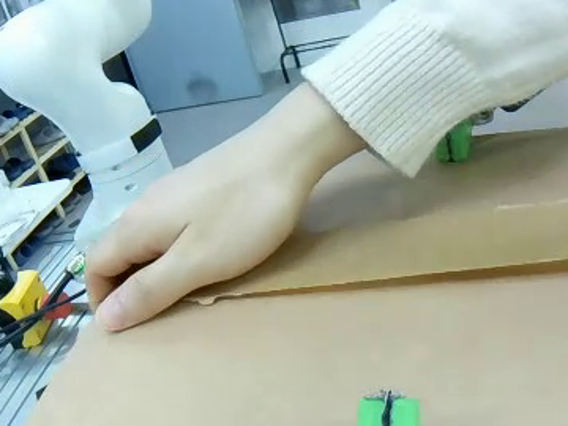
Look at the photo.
**Work out how far point 322,261 is from the camera's viewpoint. Give it in cm.**
Estimated at 24 centimetres.

**How far back from the lens is point 482,171 (cm)?**
28 centimetres from the camera.

**Would point 122,131 be more than 50 centimetres from the camera in this shot?**
Yep

**Can you tell me whether point 186,27 or point 254,396 is closer to the camera?**
Point 254,396 is nearer.

